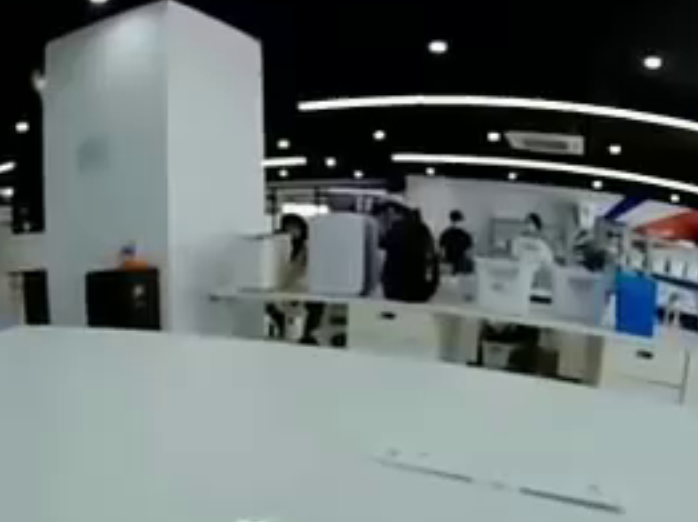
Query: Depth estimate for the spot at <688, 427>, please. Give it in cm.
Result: 85.2
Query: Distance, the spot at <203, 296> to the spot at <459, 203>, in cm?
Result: 422.2
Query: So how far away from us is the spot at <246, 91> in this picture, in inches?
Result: 135.1
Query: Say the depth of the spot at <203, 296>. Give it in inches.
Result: 116.0
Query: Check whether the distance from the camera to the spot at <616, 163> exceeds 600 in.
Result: no
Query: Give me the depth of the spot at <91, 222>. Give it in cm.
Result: 288.4
